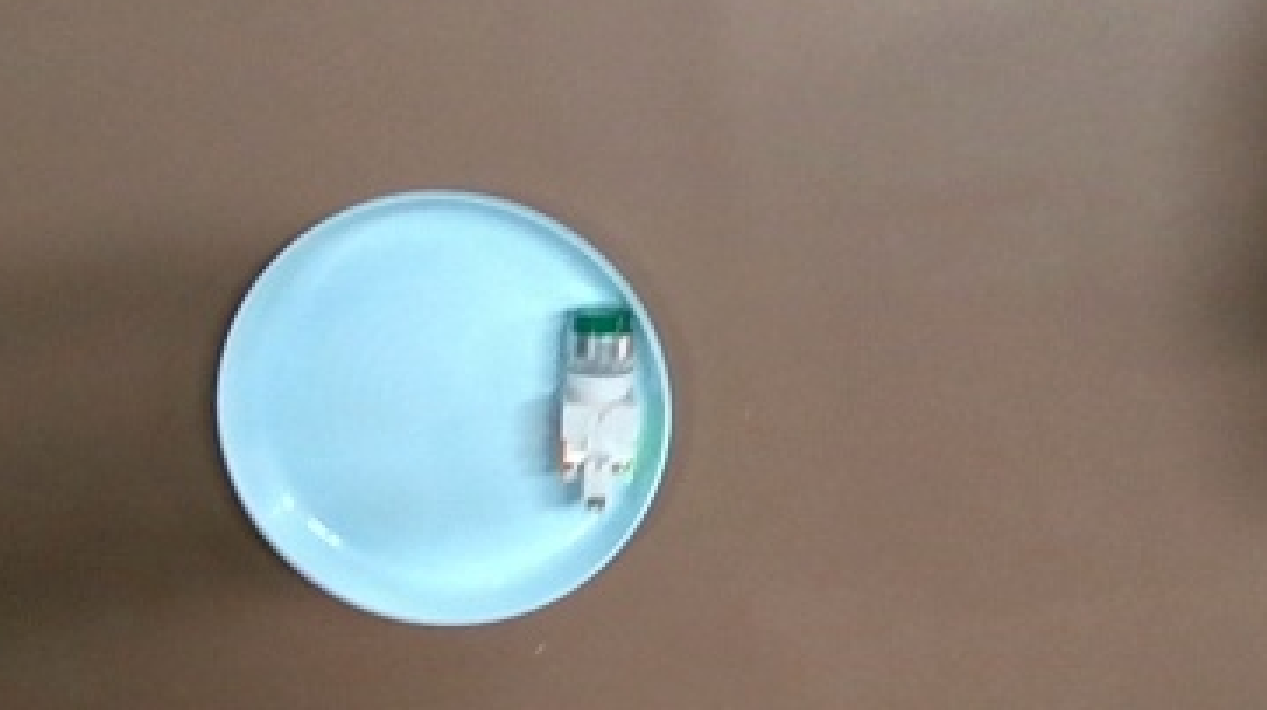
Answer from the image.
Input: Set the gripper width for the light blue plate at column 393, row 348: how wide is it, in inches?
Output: 7.3
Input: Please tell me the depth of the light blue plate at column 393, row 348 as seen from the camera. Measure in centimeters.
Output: 55.9
